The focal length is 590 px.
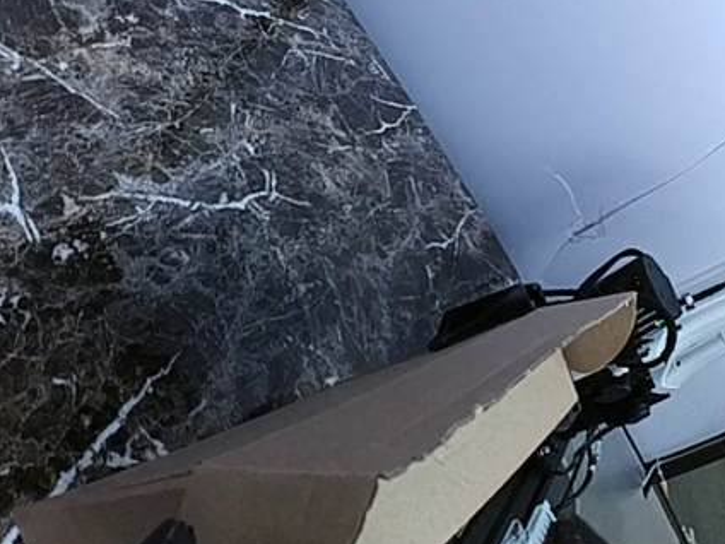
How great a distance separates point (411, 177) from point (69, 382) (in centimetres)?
50.5

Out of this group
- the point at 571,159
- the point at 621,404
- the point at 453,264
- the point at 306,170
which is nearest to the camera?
the point at 306,170

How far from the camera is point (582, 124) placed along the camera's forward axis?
788 millimetres

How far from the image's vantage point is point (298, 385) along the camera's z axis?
16.82 inches

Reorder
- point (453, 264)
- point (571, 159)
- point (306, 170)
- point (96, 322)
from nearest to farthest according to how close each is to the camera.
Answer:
point (96, 322)
point (306, 170)
point (453, 264)
point (571, 159)

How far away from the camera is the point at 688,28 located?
67.4cm

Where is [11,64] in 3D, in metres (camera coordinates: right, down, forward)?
(-0.253, -0.146, 0.351)

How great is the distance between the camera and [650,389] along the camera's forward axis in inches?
22.64

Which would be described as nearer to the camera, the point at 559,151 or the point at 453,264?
the point at 453,264

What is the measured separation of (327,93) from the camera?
2.167 feet

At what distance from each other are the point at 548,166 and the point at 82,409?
72.3 centimetres

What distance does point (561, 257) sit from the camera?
854 mm

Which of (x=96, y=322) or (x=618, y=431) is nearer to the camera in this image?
(x=96, y=322)

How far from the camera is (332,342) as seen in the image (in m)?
0.476

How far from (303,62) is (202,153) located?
0.814 ft

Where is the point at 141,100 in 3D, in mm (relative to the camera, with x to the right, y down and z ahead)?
(-179, -137, 435)

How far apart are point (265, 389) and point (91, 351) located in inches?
5.12

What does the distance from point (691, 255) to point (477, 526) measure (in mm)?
513

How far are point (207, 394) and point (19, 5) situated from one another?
0.332 metres

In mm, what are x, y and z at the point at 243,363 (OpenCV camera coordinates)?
(-83, 64, 401)

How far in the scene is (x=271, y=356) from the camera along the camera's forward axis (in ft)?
1.383

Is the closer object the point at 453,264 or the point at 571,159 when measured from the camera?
the point at 453,264

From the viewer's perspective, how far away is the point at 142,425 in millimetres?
322
